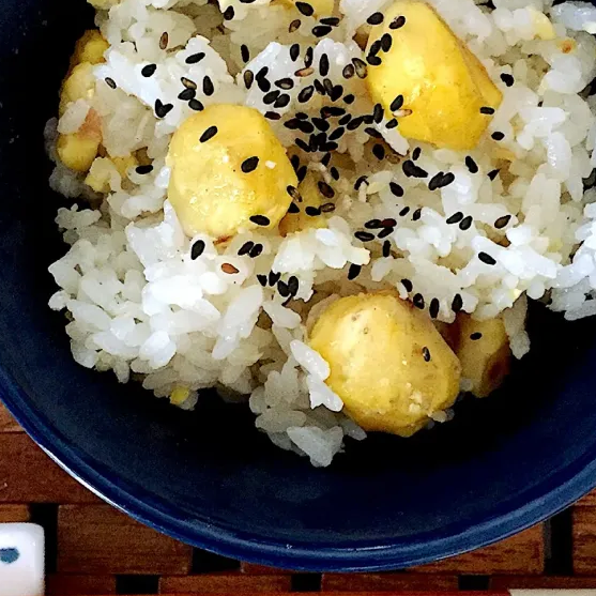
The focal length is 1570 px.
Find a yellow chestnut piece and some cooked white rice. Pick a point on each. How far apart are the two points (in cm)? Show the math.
Yellow chestnut piece: at (385, 362), depth ≈ 25.1 cm
Cooked white rice: at (431, 254), depth ≈ 26.0 cm
Offset in the image plane ≈ 1.9 cm
Depth offset = 26.0 - 25.1 = 0.9 cm
Distance = √(offset in the image plane² + depth offset²) = √(1.9² + 0.9²) = 2.1 cm
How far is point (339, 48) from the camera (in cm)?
25.8
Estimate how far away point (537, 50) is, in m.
0.265
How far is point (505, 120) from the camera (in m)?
0.260
